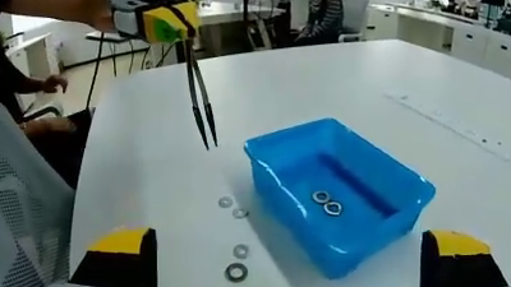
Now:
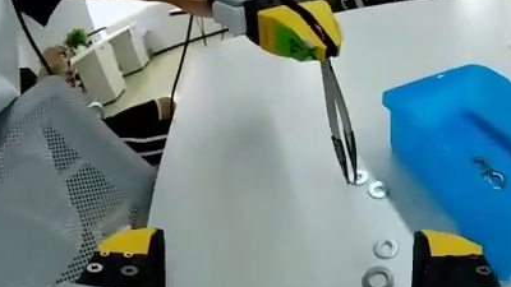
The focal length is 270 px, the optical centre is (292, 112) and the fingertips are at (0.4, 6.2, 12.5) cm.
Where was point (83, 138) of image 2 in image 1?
[18, 158]
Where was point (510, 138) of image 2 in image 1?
[355, 176]
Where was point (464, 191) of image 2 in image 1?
[301, 218]
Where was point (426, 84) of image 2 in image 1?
[284, 135]
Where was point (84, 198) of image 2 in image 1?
[15, 211]
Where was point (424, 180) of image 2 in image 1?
[273, 208]
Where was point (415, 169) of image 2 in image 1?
[267, 200]
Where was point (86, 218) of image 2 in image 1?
[19, 227]
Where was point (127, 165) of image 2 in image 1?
[51, 184]
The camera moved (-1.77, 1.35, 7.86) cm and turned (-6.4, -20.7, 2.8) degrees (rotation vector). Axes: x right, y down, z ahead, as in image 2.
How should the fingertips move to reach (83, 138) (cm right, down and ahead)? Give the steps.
Match in image 1: (18, 158)
Lens distortion: too large to triangulate
Depth: about 20.5 cm
Right of the camera: about -20.4 cm
Down from the camera: about 2.5 cm
From the fingertips = (right, down, depth) - fingertips = (-20.4, 2.5, 20.5) - (0.4, 6.2, 12.5) = (-20.8, -3.7, 8.0) cm
If I closed now, would that point be between the fingertips? no
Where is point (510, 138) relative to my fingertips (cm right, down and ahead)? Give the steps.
Match in image 1: (355, 176)
Lens distortion: too large to triangulate
Depth: about 18.5 cm
Right of the camera: about 19.8 cm
Down from the camera: about 2.3 cm
From the fingertips = (right, down, depth) - fingertips = (19.8, 2.3, 18.5) - (0.4, 6.2, 12.5) = (19.4, -3.9, 6.0) cm
If I closed now, would that point be between the fingertips? no
